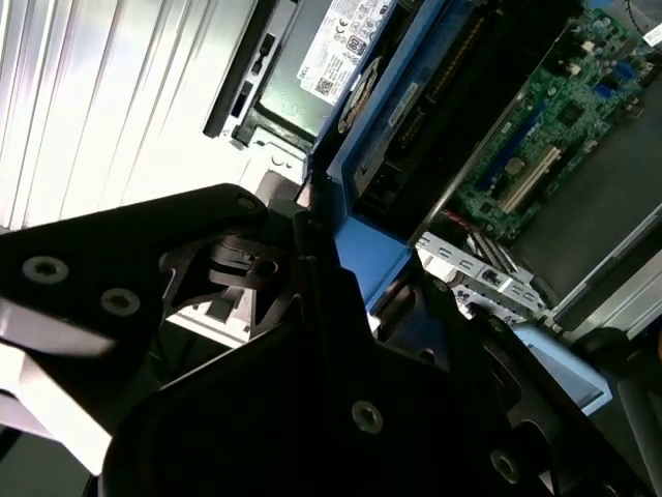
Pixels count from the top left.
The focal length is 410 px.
<question>The disk at (388, 98) to the spot at pixel (640, 68), how far?
A. 410 mm
B. 828 mm</question>
<answer>A</answer>
<question>I need to know if the disk at (388, 98) is closer than 70 mm to the camera.
A. No
B. Yes</question>
<answer>A</answer>
<question>Check whether the distance from the camera to the spot at pixel (437, 251) exceeds 160 mm.
A. Yes
B. No</question>
<answer>A</answer>
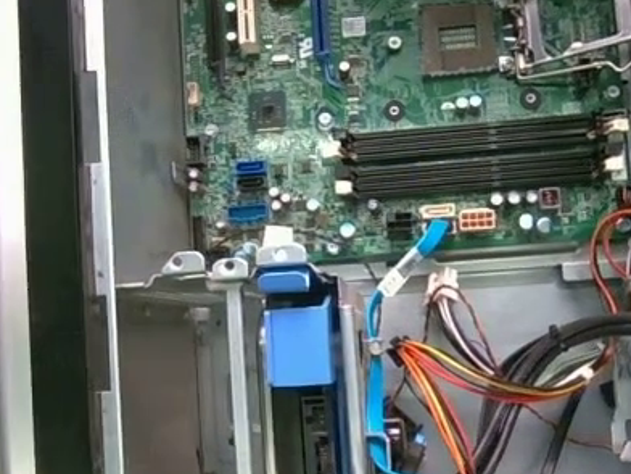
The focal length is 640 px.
<question>The spot at pixel (55, 186) to the disk at (303, 387), how far?
A. 12 mm
B. 51 mm
C. 105 mm
D. 24 mm</question>
<answer>C</answer>
<question>I need to know if the spot at pixel (55, 186) is closer than 300 mm to the camera.
A. No
B. Yes</question>
<answer>B</answer>
<question>Check whether the distance from the camera to the disk at (303, 387) exceeds 460 mm.
A. Yes
B. No</question>
<answer>B</answer>
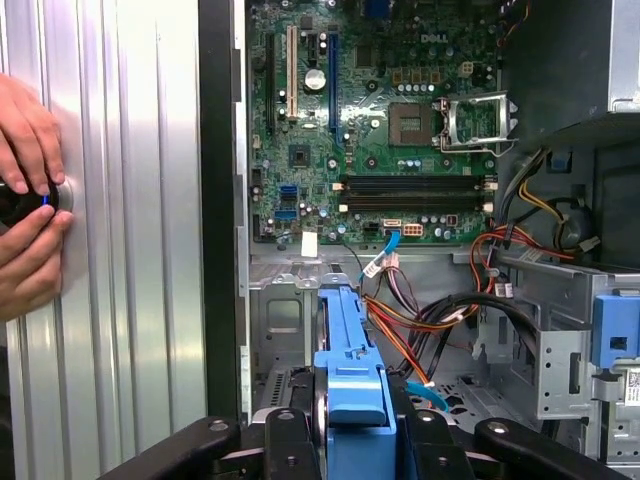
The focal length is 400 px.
<question>The spot at pixel (105, 120) to the spot at pixel (586, 376), how far?
A. 260 mm
B. 478 mm
C. 1618 mm
D. 880 mm</question>
<answer>B</answer>
<question>I need to know if the spot at pixel (586, 376) is closer than 200 mm to the camera.
A. Yes
B. No</question>
<answer>B</answer>
<question>Check whether the distance from the camera to the spot at pixel (525, 123) exceeds 500 mm.
A. Yes
B. No</question>
<answer>B</answer>
